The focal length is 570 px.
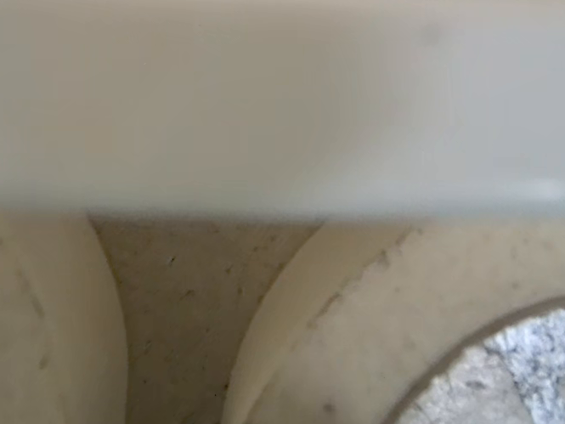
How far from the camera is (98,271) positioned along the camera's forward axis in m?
0.109

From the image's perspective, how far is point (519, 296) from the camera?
79 millimetres

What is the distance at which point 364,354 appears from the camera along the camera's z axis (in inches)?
3.07

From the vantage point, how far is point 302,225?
0.383 feet

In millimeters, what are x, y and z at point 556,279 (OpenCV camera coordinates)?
(38, 8, 80)

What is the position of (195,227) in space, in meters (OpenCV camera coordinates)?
(-0.017, 0.002, 0.116)

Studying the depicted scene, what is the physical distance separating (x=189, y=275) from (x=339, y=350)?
4.8 centimetres

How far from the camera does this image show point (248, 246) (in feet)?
0.386

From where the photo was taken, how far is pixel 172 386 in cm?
12.0

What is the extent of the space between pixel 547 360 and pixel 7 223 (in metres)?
0.107

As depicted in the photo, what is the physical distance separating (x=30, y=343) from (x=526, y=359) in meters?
0.096

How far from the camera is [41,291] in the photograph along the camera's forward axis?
8.1 cm

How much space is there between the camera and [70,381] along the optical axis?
0.084m

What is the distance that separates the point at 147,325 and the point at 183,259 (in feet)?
0.046

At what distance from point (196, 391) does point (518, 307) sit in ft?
0.221

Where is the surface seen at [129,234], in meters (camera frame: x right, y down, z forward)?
(-0.030, 0.003, 0.116)

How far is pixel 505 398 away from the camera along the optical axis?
0.408 ft
